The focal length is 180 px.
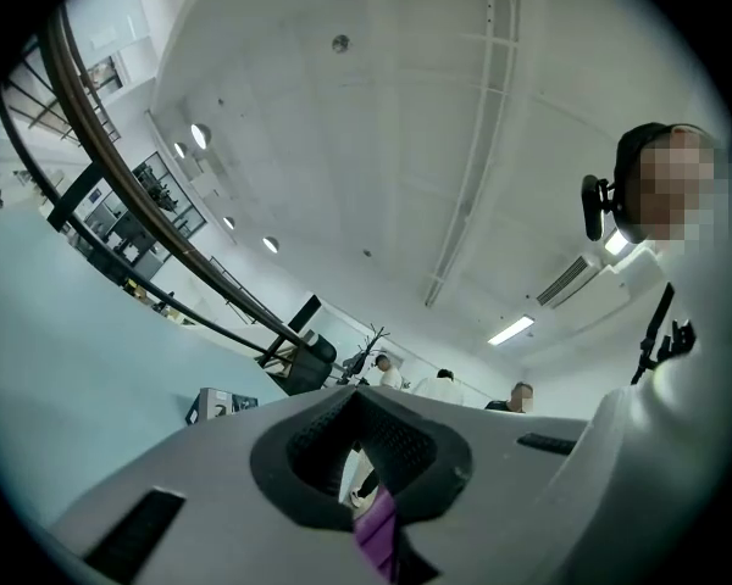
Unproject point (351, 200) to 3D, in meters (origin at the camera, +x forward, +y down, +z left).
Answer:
(3.409, -1.827, 0.270)

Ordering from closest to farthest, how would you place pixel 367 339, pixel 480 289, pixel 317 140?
1. pixel 317 140
2. pixel 480 289
3. pixel 367 339

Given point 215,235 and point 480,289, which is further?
point 215,235

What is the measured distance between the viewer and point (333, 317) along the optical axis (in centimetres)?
553.0

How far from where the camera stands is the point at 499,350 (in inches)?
158.29

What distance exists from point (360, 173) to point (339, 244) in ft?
6.934

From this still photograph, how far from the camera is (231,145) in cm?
331.2

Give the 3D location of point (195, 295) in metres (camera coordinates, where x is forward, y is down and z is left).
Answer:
(4.780, 0.123, 5.626)

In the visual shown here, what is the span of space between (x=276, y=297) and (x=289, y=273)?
2.687 ft

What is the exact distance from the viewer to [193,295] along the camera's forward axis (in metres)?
4.755

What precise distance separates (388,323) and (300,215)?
143.42 inches

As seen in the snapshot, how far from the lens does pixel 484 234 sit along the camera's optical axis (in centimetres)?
245.1

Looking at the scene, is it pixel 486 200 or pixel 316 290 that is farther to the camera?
pixel 316 290

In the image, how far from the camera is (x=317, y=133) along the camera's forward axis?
8.168 feet

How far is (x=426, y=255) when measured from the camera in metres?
3.540

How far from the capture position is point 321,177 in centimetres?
326.1

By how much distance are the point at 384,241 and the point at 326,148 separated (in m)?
2.157

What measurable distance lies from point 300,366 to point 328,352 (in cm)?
32.7

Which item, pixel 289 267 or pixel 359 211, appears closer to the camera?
pixel 359 211

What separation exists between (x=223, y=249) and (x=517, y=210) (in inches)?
331.65

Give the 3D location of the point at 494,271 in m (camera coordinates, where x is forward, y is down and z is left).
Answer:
(2.818, -0.361, -2.217)

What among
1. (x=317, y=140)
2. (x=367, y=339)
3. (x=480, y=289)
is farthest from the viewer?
(x=367, y=339)

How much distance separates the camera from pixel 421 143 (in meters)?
2.017
